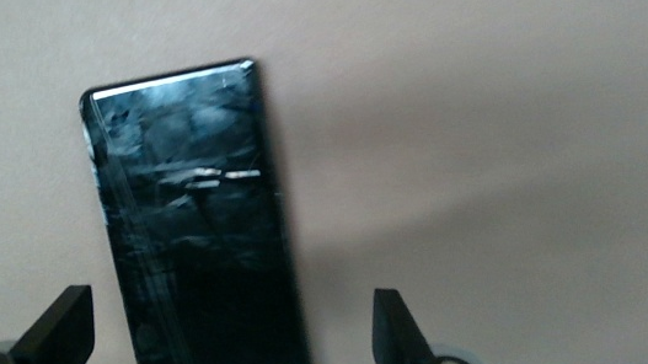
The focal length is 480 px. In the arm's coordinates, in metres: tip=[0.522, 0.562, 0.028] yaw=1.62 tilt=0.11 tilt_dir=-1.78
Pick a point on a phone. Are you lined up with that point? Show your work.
Phone: pixel (198, 242)
Going straight down, the gripper lands at: (248, 270)
Error right in the image: about -0.019 m
Error up in the image: about 0.011 m
Image right, in the arm's axes = (cos(yaw), sin(yaw)) = (cos(1.62), sin(1.62)) = (-0.049, 0.999)
Image up, in the arm's axes = (-sin(yaw), cos(yaw)) = (-0.999, -0.049)
Move = error right * image right + error up * image up = -0.019 * (-0.049, 0.999) + 0.011 * (-0.999, -0.049) = (-0.010, -0.020) m
Target = tip + move = (0.522, 0.562) + (-0.010, -0.020) = (0.512, 0.542) m
Distance to move = sqrt((-0.010)^2 + (-0.020)^2) = 0.022 m
Lined up (within 0.02 m)? 0.022 >= 0.02, so no
